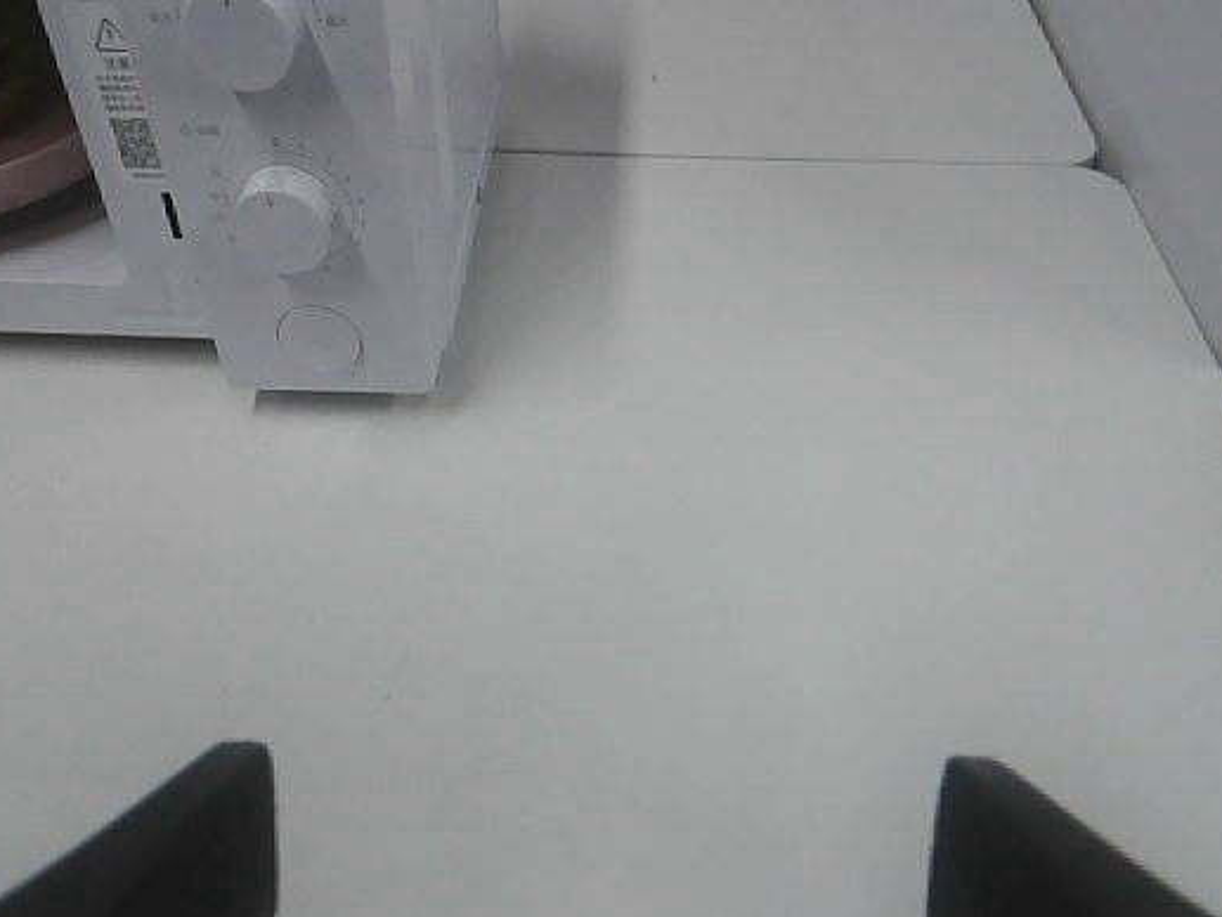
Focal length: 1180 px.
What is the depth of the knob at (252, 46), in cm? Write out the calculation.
True size ≈ 3.7 cm
Edge pixels: (185, 46), (296, 46)
Size in the image = 296 - 185 = 111 px
Depth = focal length * true size / size in the image = 1180 * 3.7 / 111 = 39.3 cm
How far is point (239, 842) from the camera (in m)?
0.099
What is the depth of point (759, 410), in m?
0.543
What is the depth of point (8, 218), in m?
0.552
